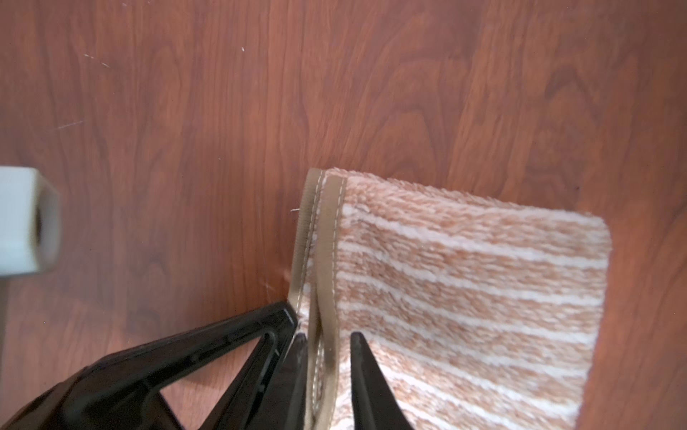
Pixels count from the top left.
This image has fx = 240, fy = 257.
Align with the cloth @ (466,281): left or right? right
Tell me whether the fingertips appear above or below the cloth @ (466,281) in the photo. below
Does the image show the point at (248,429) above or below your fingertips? below
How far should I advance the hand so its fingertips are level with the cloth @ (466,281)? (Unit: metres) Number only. 0.022
